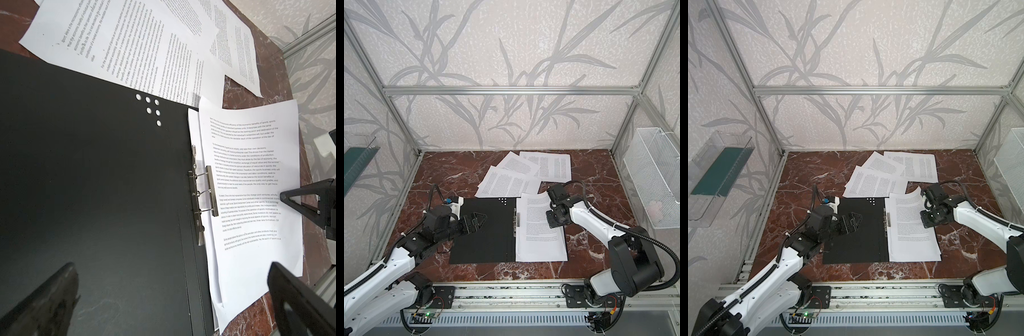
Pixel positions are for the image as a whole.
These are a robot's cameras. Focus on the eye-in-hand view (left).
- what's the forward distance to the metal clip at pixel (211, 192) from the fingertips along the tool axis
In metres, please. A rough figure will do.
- Around 0.16 m forward.
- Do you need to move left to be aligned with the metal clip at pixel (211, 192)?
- No.
